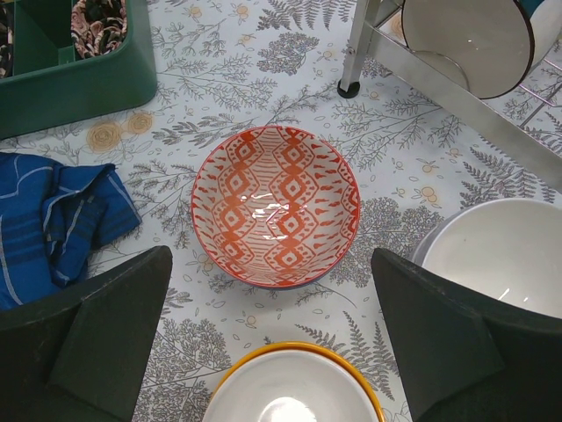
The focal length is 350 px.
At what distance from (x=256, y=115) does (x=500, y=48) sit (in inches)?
8.64

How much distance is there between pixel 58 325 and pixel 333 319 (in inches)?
9.96

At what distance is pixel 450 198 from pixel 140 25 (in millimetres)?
349

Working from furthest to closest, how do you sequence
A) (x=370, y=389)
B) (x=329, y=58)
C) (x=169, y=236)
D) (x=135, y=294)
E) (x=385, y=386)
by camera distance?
(x=329, y=58) > (x=169, y=236) > (x=385, y=386) > (x=370, y=389) > (x=135, y=294)

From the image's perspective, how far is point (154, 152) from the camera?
0.359 m

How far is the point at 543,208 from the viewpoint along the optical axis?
0.693ft

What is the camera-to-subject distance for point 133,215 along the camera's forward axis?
0.325 meters

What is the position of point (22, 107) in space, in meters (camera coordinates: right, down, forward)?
(-0.245, -0.104, 0.331)

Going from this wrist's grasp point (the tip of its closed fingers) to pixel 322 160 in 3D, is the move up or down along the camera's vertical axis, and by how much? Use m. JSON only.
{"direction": "up", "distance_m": 0.058}

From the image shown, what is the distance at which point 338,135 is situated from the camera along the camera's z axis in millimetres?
349

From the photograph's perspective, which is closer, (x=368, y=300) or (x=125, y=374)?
(x=125, y=374)

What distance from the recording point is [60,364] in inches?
2.91

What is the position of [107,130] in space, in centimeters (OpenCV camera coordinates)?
(-18.1, -9.1, 37.2)

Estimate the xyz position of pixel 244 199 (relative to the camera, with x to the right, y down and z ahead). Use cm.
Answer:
(-2.4, -1.2, 28.3)

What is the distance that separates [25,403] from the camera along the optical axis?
67 millimetres

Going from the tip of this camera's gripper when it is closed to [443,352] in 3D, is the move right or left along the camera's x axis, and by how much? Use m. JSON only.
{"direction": "right", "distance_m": 0.045}

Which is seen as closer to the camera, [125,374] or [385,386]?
[125,374]

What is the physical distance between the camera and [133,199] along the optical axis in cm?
34.5

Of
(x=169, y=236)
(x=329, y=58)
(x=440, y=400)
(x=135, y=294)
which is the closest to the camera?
(x=440, y=400)

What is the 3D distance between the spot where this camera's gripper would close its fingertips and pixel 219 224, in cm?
12.5

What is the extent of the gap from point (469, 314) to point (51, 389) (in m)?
0.093

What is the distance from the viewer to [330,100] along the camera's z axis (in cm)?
36.3

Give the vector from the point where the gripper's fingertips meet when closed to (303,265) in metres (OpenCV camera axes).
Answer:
(0.023, 0.020, 0.105)

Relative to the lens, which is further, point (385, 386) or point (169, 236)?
point (169, 236)

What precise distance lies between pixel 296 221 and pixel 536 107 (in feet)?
0.917

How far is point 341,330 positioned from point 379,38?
0.828ft

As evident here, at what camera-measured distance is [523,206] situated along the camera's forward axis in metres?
0.215
